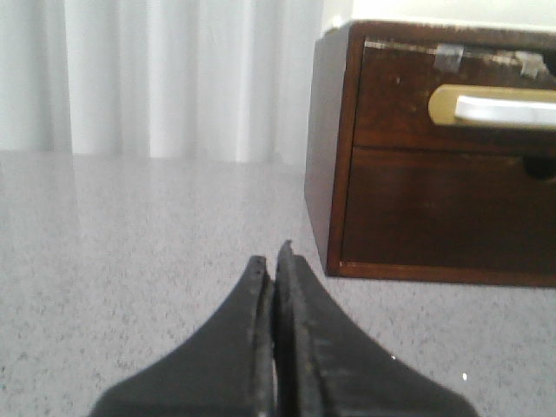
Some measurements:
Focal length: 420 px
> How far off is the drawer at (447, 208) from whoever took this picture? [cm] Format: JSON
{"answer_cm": 35.9}
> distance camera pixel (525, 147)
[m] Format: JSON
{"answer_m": 0.346}
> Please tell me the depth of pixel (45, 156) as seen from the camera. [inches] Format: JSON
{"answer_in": 30.1}
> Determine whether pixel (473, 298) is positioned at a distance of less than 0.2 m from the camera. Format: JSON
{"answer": false}
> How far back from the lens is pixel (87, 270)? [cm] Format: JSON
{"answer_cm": 36.8}
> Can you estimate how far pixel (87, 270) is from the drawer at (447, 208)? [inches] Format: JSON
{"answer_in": 12.2}
